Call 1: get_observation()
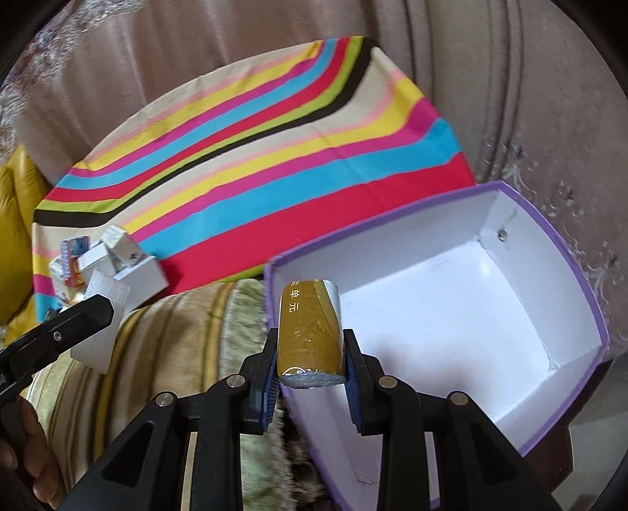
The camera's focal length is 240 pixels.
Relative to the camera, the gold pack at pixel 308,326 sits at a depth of 0.095 meters.
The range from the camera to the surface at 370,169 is 0.277 meters.
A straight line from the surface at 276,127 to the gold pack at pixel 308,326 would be 0.450 meters long.
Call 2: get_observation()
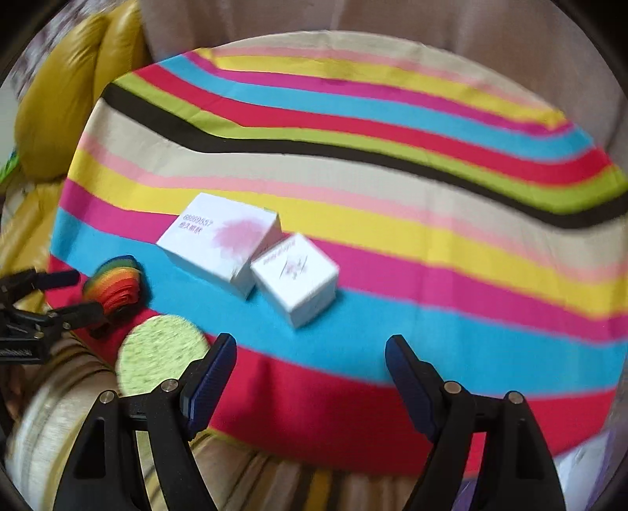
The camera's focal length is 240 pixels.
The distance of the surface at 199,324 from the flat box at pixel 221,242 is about 0.065 meters.
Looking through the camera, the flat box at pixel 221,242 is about 0.168 meters away.
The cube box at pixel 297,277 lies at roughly 0.144 meters from the camera.
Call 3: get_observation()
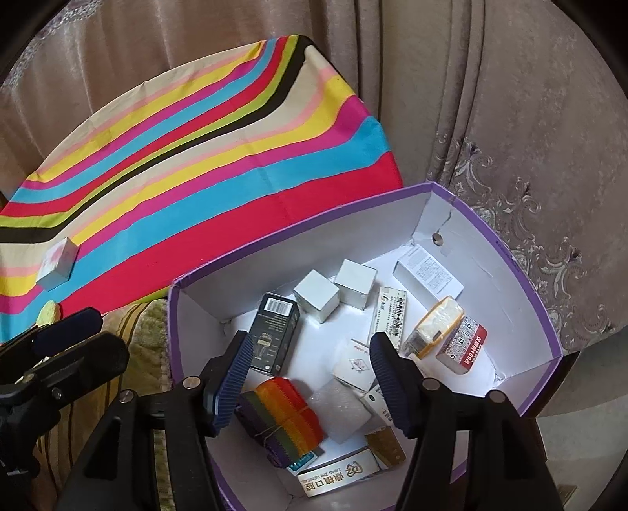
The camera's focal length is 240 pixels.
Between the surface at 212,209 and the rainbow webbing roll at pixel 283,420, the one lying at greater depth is the surface at 212,209.
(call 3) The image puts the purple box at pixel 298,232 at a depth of 0.222 meters.
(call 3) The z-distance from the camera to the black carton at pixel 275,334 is 0.240 meters.
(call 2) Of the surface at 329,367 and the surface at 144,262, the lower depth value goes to the surface at 329,367.
